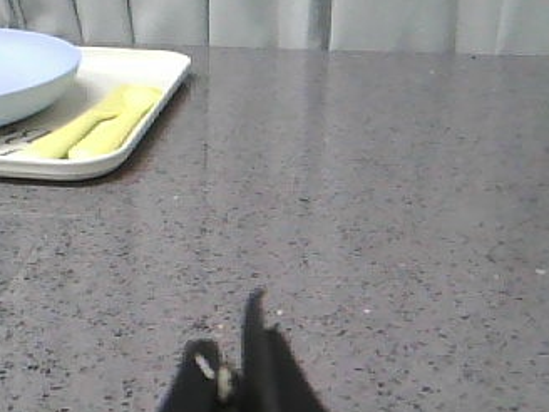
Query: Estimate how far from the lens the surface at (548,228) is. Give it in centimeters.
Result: Roughly 41.4 cm from the viewpoint.
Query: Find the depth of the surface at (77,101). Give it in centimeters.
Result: 57.5 cm, roughly.
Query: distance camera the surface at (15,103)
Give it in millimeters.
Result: Looks like 484 mm.
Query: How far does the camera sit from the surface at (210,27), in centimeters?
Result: The camera is 76.4 cm from the surface at (210,27).
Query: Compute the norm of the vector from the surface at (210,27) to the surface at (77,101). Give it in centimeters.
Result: Around 22.5 cm.
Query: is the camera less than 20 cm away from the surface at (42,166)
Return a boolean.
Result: false
